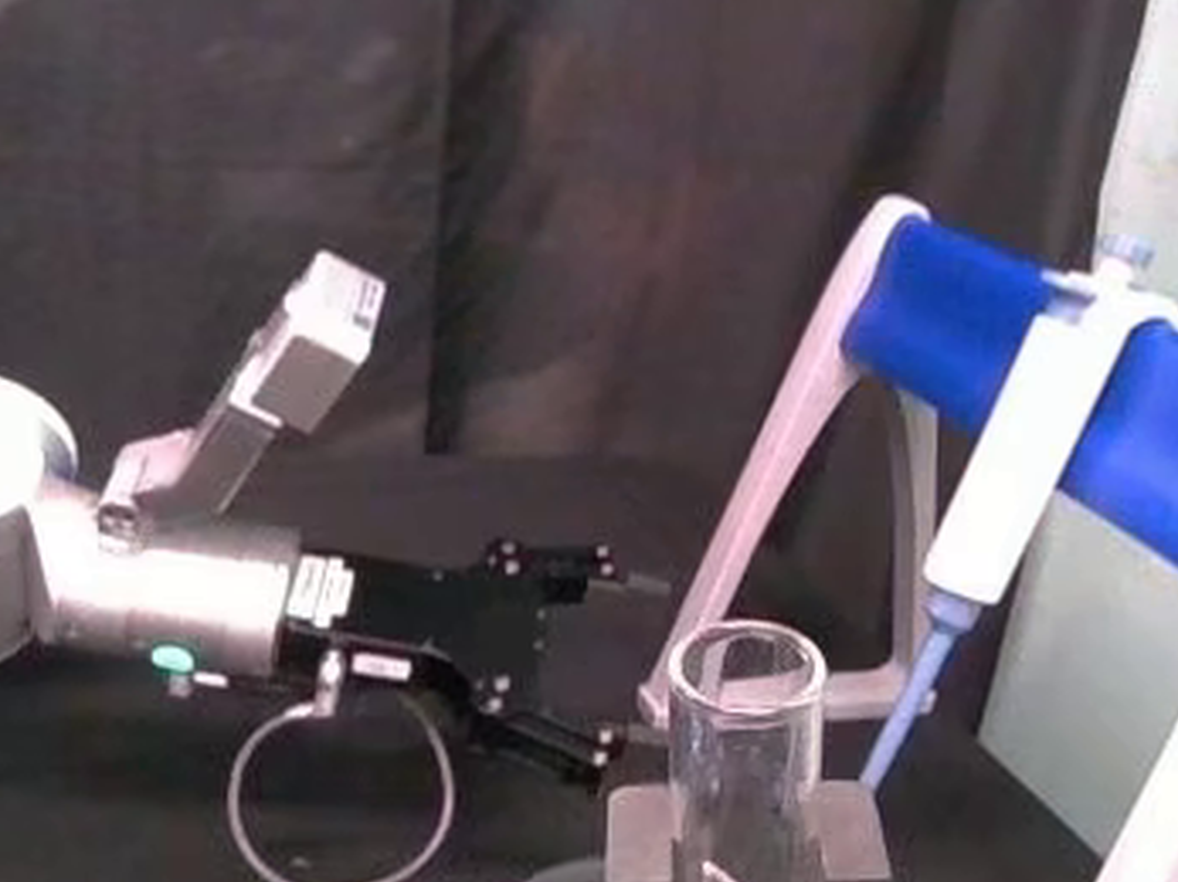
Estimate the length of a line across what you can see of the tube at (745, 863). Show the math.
Actual size ≈ 1.6 cm
Edges: (669, 865), (822, 862)
Apparent size = sqrt((822 - 669)^2 + (865 - 862)^2) = 153 px
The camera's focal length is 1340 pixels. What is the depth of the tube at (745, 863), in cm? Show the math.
Depth = focal length * actual size / apparent size = 1340 * 1.6 / 153 = 14.0 cm
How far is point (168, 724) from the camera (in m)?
0.604
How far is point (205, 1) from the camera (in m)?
0.794
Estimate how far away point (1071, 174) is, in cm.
96.5
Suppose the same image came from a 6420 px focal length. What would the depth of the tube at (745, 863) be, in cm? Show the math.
Depth = focal length * actual size / apparent size = 6420 * 1.6 / 153 = 67.1 cm
